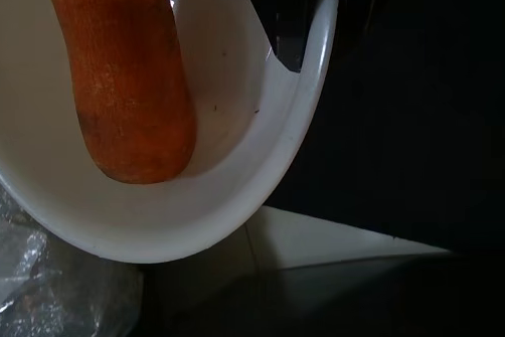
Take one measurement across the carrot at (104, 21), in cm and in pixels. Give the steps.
Actual size ≈ 3.0 cm
Opposite edges: (62, 32), (170, 4)
Size in the image = sqrt((170 - 62)^2 + (32 - 4)^2) = 112 px
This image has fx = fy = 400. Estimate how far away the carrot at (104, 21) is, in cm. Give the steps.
Depth = focal length * actual size / size in the image = 400 * 3.0 / 112 = 10.7 cm
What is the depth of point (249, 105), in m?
0.124
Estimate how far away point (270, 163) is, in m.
0.100
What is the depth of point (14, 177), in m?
0.133
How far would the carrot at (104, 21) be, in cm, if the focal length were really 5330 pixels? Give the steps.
Depth = focal length * actual size / size in the image = 5330 * 3.0 / 112 = 142.8 cm
